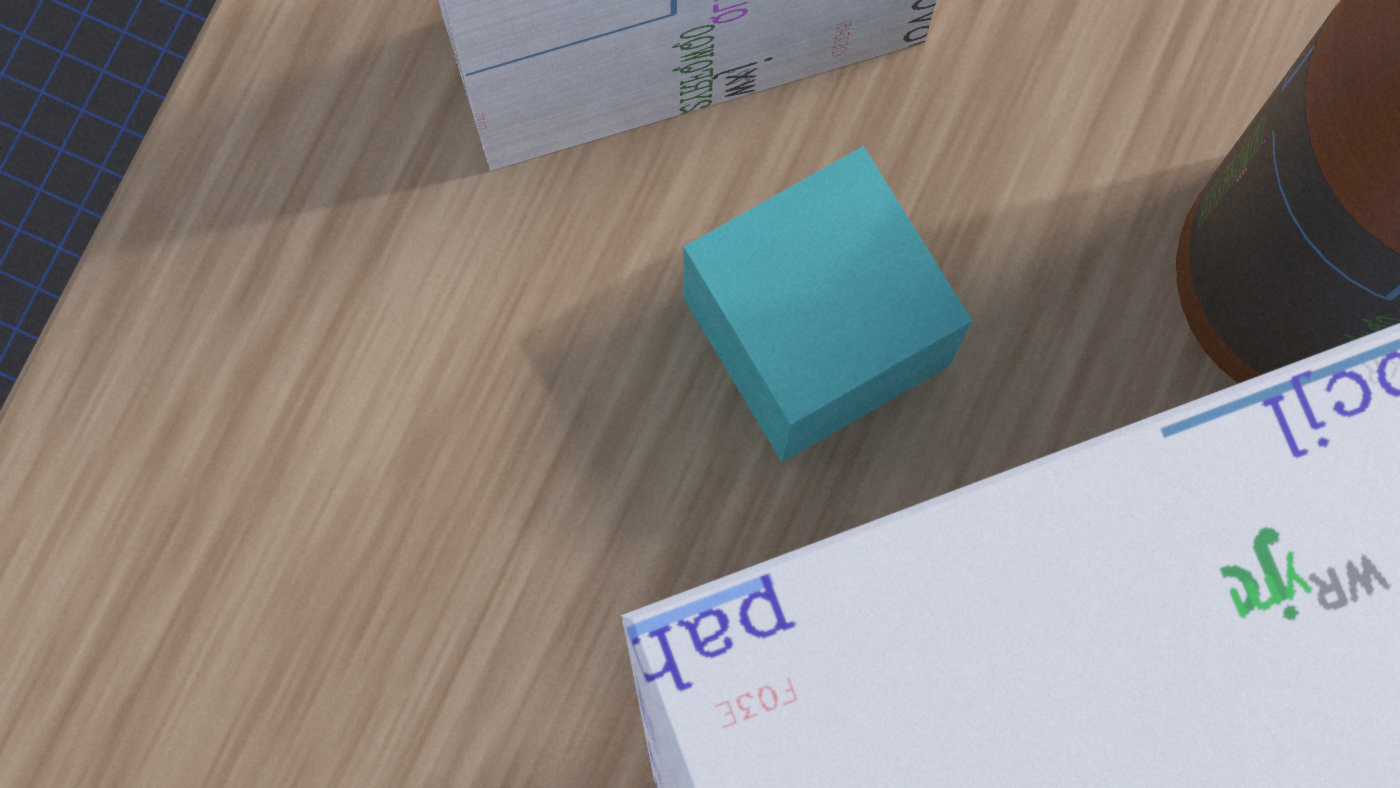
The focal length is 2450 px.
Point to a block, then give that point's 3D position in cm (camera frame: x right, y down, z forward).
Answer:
(823, 303), at (2.5, -1.8, 49.6)

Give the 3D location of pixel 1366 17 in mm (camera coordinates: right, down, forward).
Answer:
(111, -63, 406)

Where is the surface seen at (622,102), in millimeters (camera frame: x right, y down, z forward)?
(-17, -63, 527)

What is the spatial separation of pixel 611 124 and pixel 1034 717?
0.331m

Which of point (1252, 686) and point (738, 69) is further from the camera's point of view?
point (738, 69)

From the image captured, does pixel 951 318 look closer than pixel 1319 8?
Yes

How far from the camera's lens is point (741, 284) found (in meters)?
0.496

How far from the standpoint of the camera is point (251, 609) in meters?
0.525

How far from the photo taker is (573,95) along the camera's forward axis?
0.513 meters

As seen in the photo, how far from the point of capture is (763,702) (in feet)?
0.736

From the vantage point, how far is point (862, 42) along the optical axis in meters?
0.538

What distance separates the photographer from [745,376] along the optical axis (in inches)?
20.24

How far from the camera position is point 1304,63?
1.433ft

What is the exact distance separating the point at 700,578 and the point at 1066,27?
0.150m

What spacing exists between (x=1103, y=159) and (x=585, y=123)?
0.381 ft

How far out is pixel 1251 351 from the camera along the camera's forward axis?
514 millimetres

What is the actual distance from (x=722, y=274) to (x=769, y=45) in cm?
5.6

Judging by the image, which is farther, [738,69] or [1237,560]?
[738,69]
